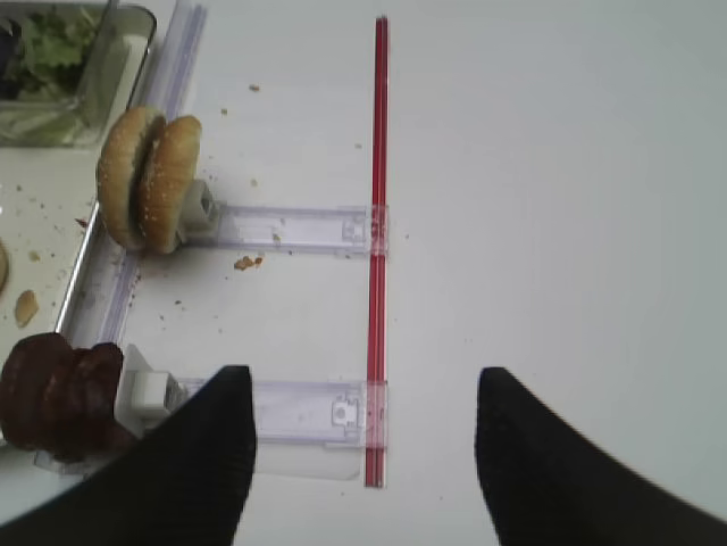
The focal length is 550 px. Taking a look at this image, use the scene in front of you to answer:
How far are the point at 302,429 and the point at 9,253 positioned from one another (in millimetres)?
227

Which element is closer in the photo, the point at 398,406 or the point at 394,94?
the point at 398,406

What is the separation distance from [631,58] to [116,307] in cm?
45.1

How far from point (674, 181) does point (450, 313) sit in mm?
204

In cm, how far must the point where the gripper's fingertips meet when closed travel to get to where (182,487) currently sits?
4.9

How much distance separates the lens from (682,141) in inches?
17.05

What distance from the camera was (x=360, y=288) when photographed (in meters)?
0.363

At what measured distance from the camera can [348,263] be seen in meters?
0.373

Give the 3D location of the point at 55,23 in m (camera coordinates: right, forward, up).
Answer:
(-0.243, 0.435, 0.181)

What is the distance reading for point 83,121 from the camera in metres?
0.410

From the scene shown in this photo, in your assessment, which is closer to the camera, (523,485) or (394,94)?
(523,485)

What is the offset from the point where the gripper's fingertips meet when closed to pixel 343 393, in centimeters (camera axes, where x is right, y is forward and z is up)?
(-1.3, 20.8, -4.8)

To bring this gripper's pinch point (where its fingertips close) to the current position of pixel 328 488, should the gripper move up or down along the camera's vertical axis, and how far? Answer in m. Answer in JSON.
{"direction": "down", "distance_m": 0.093}

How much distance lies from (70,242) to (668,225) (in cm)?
41.1

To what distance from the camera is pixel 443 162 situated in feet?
1.374

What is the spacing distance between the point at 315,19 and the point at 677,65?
31.5 cm

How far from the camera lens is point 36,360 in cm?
26.4

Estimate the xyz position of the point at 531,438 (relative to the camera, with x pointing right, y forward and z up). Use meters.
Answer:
(0.026, 0.087, -0.028)

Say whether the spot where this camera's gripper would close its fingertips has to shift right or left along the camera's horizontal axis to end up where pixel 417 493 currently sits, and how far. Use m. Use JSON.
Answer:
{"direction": "right", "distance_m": 0.028}

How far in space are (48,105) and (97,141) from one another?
1.61 inches

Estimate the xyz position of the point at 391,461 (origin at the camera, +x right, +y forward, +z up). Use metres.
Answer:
(0.014, 0.311, -0.114)

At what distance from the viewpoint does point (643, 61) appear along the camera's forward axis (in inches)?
18.78

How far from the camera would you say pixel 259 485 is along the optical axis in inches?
11.91

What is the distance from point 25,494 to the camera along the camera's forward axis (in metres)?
0.296

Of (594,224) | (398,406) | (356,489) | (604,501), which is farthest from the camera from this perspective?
(594,224)

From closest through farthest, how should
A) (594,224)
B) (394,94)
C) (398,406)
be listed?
(398,406), (594,224), (394,94)

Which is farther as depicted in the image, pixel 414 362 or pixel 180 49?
pixel 180 49
